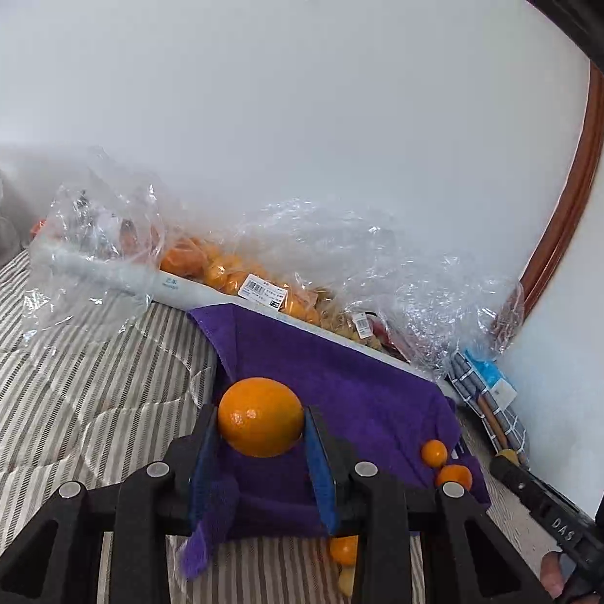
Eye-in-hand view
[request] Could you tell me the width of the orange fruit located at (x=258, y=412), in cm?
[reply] 3.4
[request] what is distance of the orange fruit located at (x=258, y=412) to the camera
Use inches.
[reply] 4.3
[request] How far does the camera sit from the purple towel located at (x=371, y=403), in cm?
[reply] 32.5
